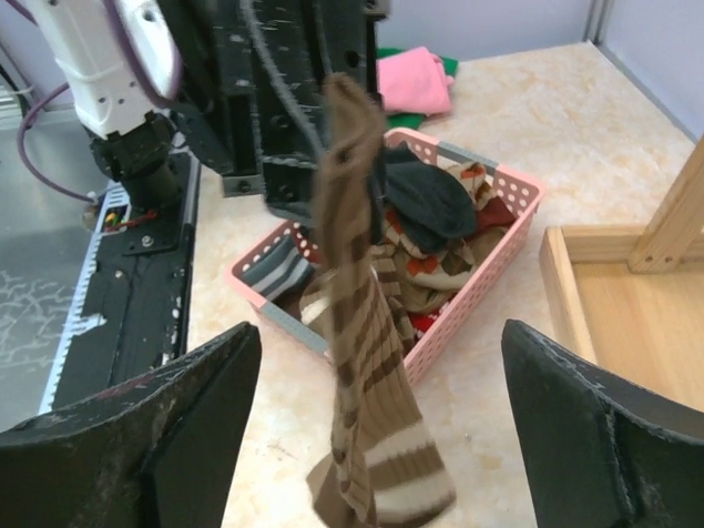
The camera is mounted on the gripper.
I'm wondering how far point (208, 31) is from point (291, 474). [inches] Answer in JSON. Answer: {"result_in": 14}
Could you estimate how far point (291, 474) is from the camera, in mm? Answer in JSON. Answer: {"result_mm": 432}
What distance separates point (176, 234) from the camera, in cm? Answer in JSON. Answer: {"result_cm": 64}
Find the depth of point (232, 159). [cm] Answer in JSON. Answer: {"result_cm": 23}
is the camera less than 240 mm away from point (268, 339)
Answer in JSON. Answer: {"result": false}
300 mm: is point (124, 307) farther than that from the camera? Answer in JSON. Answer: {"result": true}
